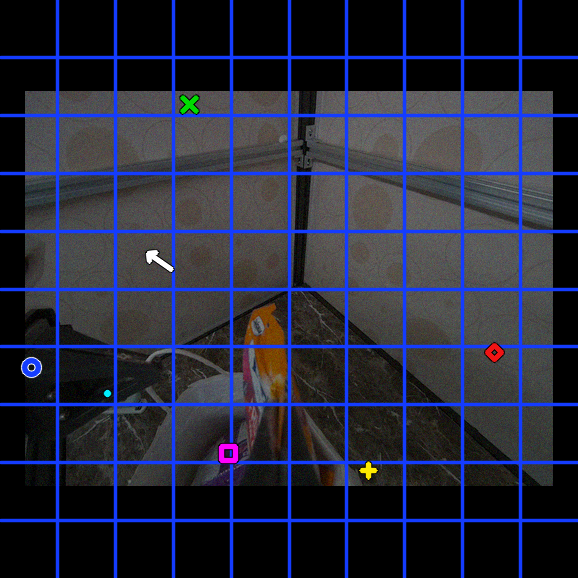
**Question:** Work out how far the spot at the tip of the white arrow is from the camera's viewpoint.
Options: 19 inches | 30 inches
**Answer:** 19 inches

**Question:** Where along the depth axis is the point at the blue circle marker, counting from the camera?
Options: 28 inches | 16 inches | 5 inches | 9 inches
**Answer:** 5 inches

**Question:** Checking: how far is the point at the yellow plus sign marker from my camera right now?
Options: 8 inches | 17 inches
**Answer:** 17 inches

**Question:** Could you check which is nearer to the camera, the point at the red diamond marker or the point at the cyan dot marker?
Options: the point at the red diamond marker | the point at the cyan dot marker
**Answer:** the point at the cyan dot marker

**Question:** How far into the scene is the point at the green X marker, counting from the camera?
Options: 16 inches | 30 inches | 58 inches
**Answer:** 16 inches

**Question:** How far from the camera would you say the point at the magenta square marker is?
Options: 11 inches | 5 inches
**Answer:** 11 inches

